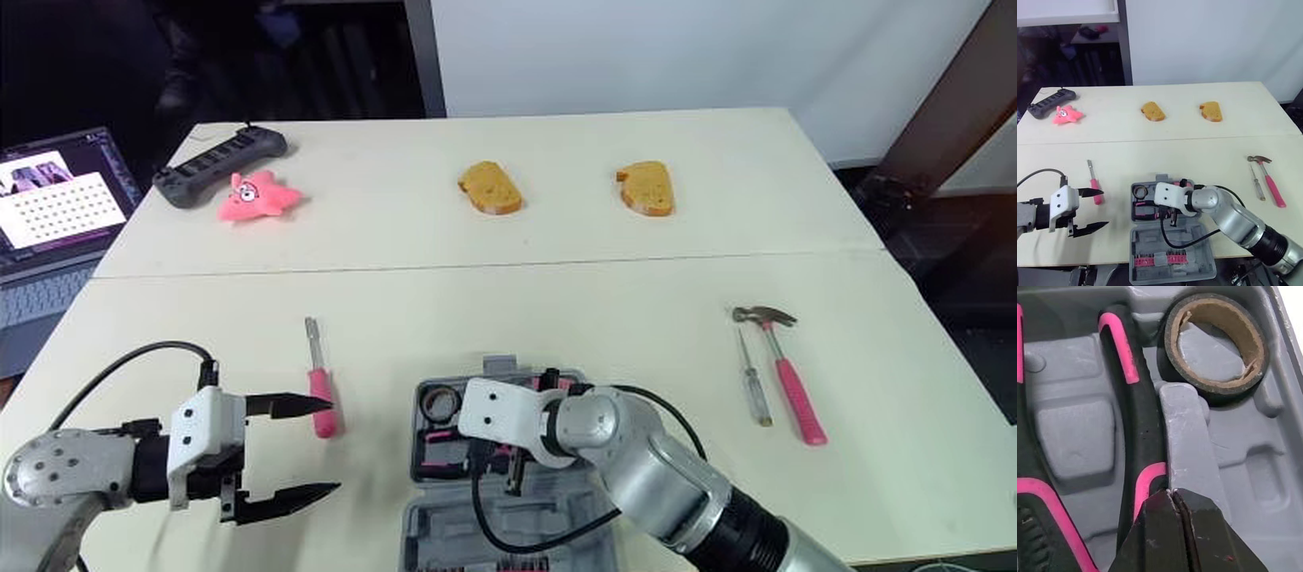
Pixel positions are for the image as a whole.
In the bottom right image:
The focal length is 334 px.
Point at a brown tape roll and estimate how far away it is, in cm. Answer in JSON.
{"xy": [1215, 341], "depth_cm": 12.9}
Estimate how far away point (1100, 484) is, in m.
0.11
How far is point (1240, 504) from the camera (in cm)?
12.0
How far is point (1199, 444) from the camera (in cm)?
11.3
